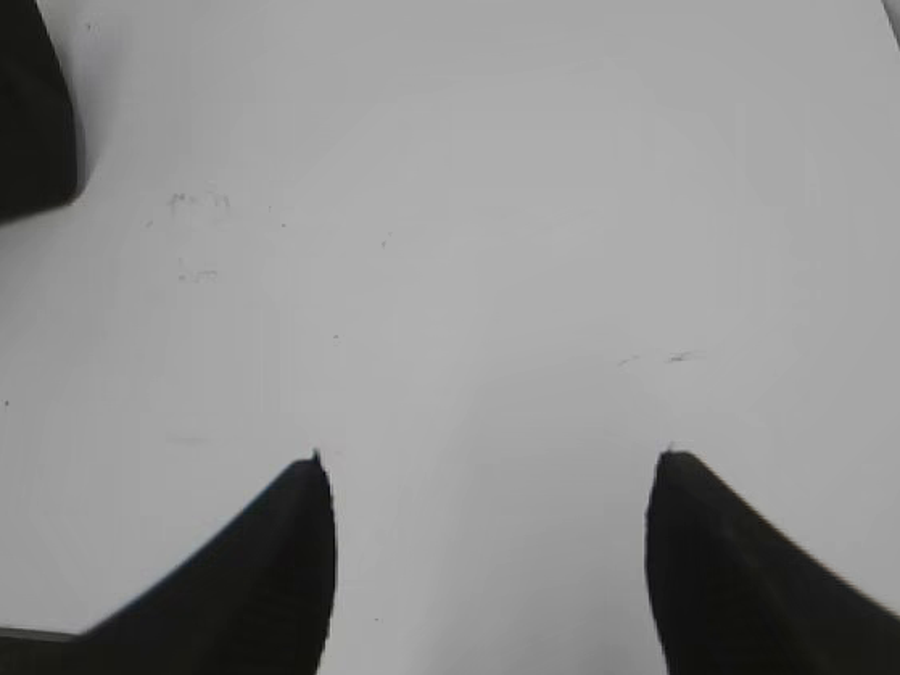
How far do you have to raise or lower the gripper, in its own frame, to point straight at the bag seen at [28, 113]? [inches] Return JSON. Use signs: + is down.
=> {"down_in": -0.8}
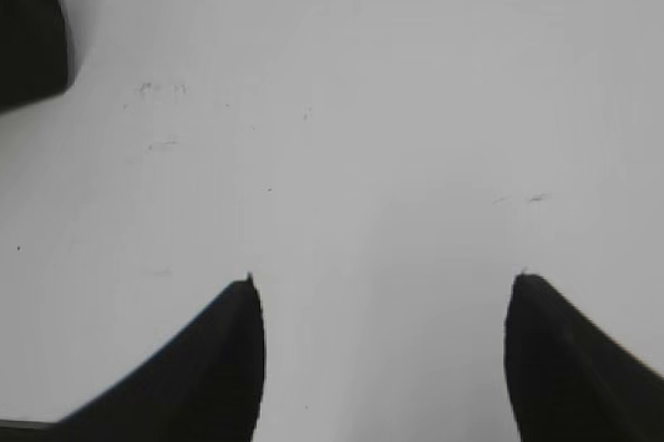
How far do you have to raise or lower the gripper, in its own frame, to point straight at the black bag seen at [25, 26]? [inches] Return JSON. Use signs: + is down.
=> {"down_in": -0.5}
